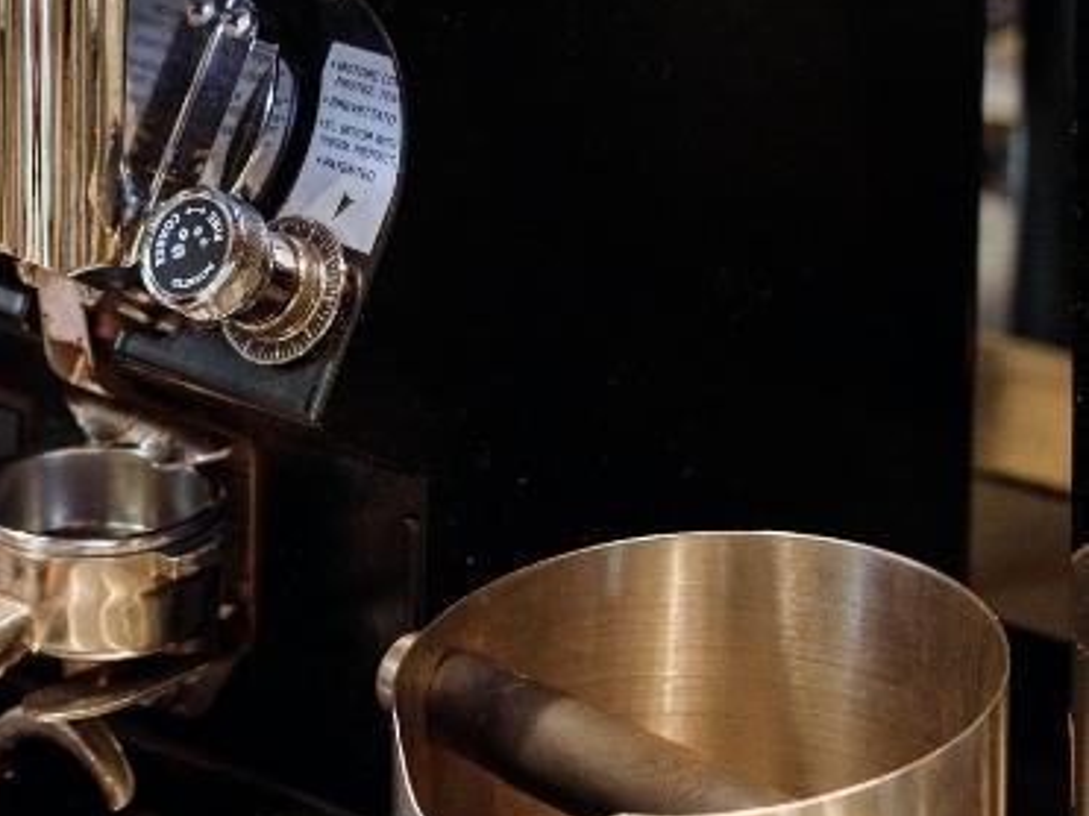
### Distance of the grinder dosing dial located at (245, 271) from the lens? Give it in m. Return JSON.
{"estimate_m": 1.47}

